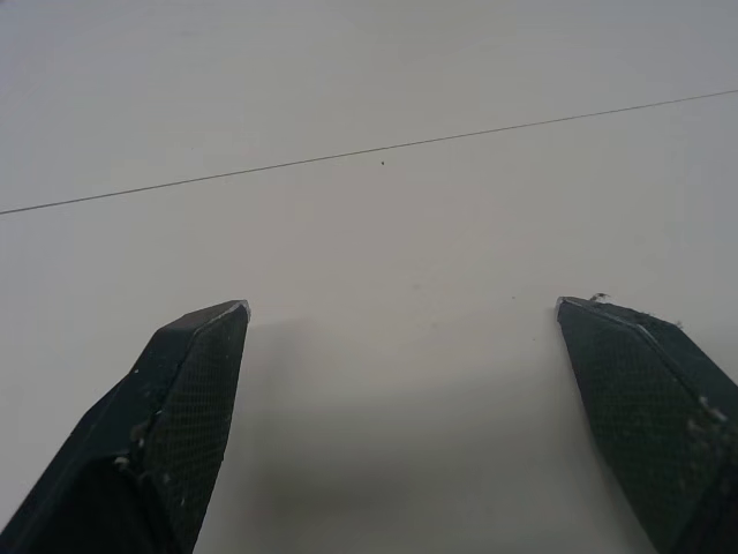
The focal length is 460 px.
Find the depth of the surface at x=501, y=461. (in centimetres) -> 9.1 cm
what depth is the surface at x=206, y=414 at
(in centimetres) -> 7.5 cm
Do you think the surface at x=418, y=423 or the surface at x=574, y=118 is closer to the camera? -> The surface at x=418, y=423
